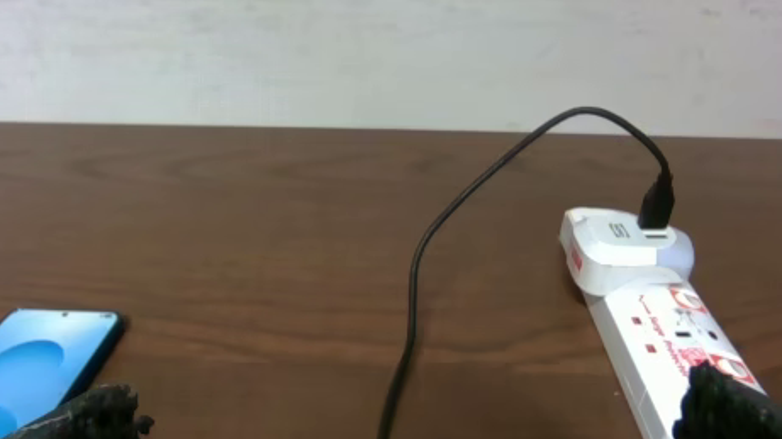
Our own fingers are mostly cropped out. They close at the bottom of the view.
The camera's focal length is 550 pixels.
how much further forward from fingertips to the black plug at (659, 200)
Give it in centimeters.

about 23.1 cm

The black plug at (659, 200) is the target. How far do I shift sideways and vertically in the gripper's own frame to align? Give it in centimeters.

15.6 cm right, 4.6 cm down

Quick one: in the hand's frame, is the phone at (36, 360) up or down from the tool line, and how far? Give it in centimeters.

12.3 cm down

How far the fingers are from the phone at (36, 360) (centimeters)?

about 29.5 cm

